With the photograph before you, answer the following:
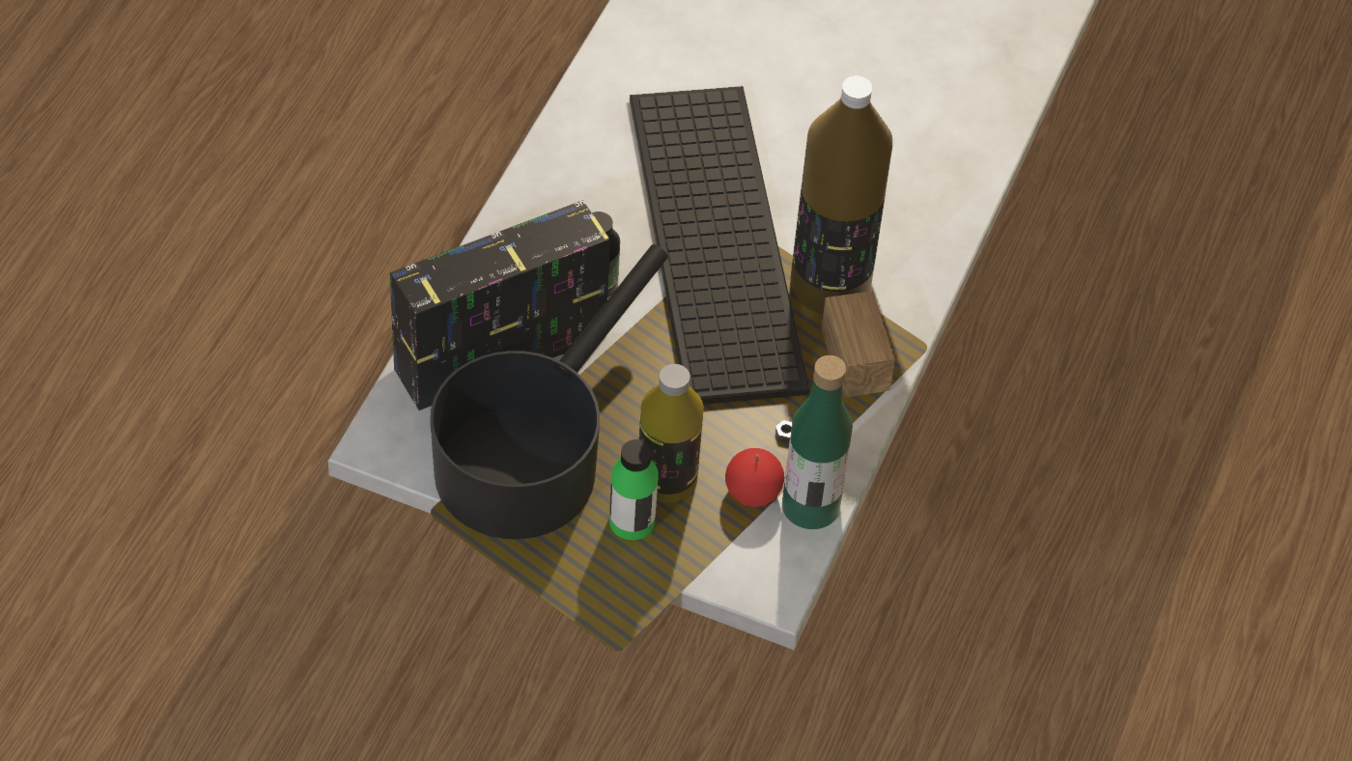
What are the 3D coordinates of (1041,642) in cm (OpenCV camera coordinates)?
(47.1, 33.8, 393.6)

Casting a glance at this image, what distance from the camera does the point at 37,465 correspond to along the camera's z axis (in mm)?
4032

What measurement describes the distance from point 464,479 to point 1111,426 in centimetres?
138.6

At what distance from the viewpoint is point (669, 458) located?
3059mm

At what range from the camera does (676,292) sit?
3.270 metres

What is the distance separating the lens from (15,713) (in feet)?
12.476

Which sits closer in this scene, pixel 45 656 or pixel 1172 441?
pixel 45 656

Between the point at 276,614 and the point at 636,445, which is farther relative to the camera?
the point at 276,614

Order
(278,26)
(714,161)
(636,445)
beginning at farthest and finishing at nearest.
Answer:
(278,26) → (714,161) → (636,445)

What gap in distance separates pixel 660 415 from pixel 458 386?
0.741ft

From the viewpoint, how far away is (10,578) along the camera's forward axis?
3923 mm

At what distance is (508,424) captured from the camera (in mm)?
3167

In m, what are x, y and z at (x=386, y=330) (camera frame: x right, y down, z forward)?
(-0.397, -0.068, 4.196)

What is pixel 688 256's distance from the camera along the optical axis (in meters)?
3.298

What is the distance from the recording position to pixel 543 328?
3.178 m

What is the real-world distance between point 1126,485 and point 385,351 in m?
1.020

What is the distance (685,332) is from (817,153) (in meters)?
0.260
